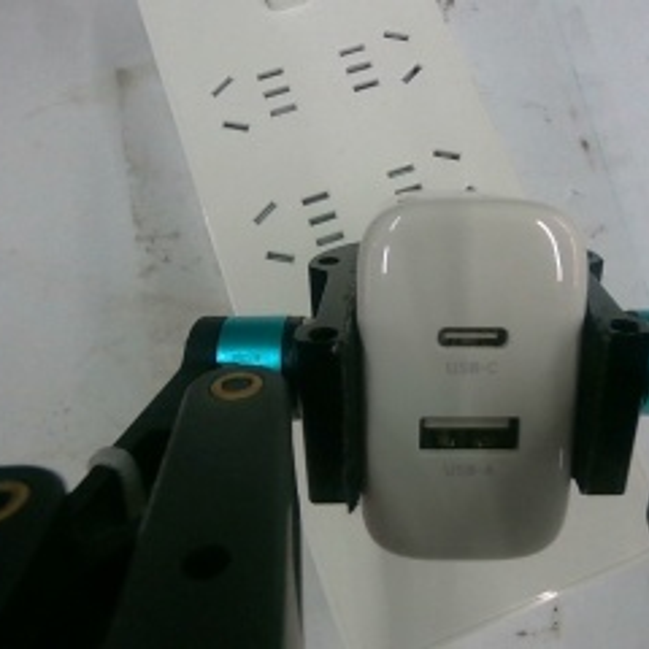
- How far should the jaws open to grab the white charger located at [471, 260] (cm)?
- 3.3 cm
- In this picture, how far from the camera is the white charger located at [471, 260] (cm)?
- 8.9 cm
